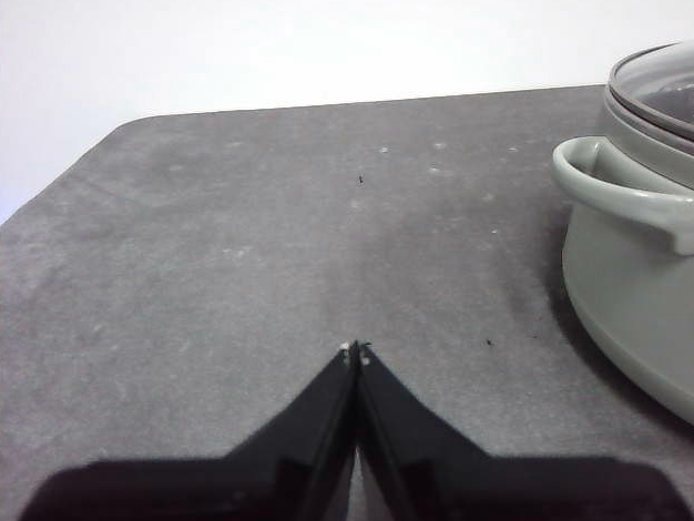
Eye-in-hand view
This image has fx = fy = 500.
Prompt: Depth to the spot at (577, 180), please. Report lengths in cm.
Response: 20.0 cm

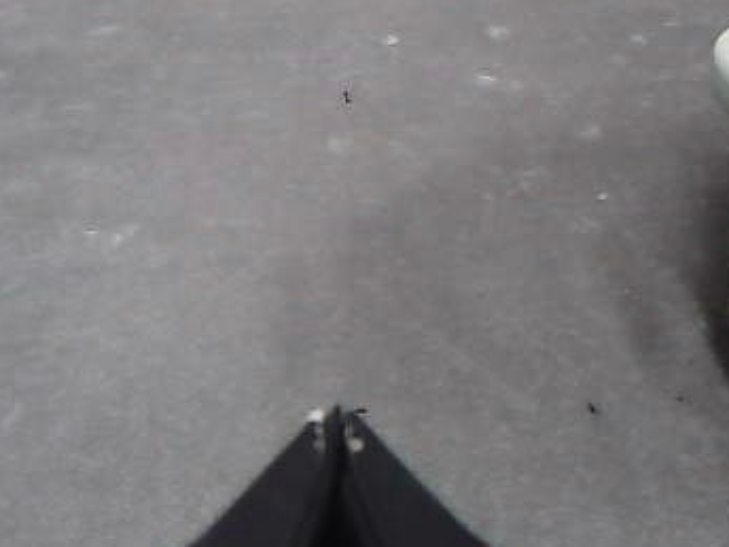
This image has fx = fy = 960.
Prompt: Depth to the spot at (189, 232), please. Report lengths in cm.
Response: 40.6 cm

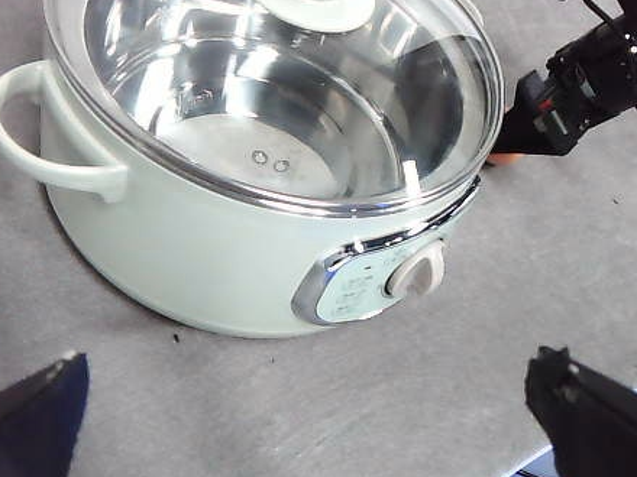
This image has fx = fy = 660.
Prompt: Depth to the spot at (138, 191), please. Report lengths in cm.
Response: 28.5 cm

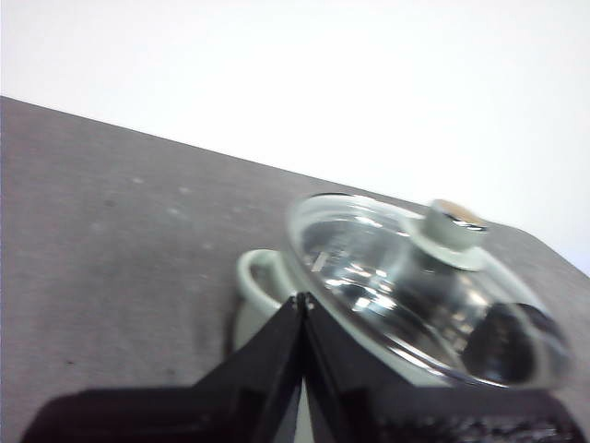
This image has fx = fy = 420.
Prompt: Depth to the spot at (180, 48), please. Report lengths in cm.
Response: 68.8 cm

